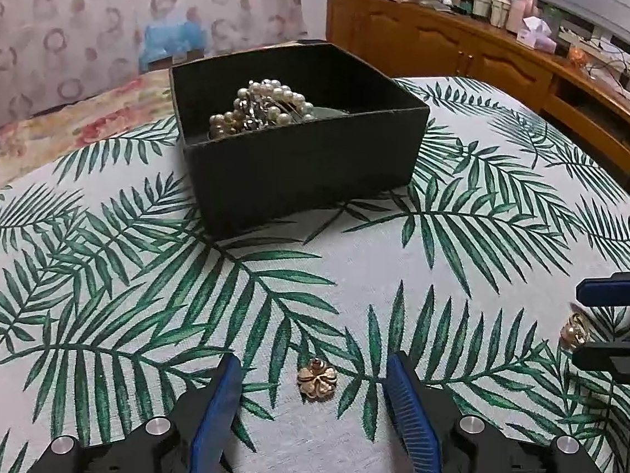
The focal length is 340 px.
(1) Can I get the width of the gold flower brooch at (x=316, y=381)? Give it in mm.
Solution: 16 mm
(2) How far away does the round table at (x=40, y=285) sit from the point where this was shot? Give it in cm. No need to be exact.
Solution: 15 cm
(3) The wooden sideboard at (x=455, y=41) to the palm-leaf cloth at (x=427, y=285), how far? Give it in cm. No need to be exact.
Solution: 146 cm
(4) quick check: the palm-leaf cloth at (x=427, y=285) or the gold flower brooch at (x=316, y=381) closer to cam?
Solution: the gold flower brooch
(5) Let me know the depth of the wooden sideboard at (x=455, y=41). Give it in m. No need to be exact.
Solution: 1.10 m
